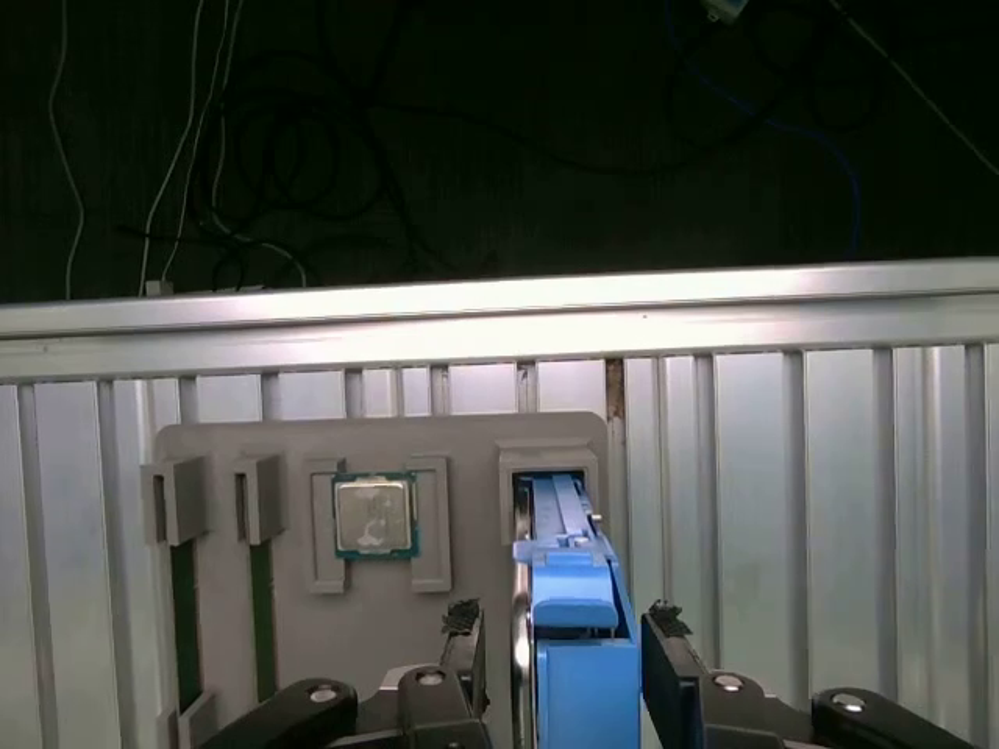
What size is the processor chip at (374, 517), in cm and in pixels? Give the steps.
True span ≈ 3.6 cm
Edges: (373, 475), (376, 556)
Apparent span = sqrt((376 - 373)^2 + (556 - 475)^2) = 81 px
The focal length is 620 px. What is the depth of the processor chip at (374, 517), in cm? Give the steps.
Distance from the camera = focal length * true span / apparent span = 620 * 3.6 / 81 = 27.6 cm
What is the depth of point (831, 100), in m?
1.074
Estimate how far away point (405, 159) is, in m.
1.109
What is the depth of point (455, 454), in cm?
27.5
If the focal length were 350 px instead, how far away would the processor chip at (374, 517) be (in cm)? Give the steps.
Distance from the camera = focal length * true span / apparent span = 350 * 3.6 / 81 = 15.6 cm
